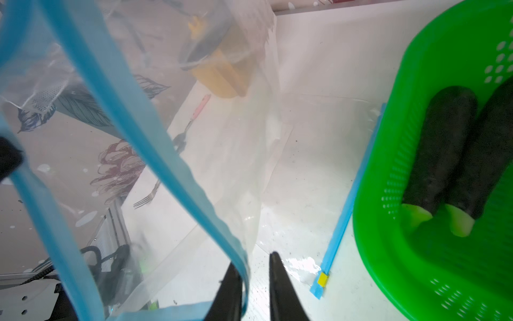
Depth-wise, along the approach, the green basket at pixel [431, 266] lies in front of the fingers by 6 centimeters.
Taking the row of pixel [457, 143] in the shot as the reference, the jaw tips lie below it.
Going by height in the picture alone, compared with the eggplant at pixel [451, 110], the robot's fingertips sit lower.
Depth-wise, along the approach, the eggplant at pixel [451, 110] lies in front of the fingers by 13 centimeters.
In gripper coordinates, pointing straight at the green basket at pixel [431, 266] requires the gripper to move down.
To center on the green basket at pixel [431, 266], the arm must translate right.
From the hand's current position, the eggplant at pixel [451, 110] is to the right.
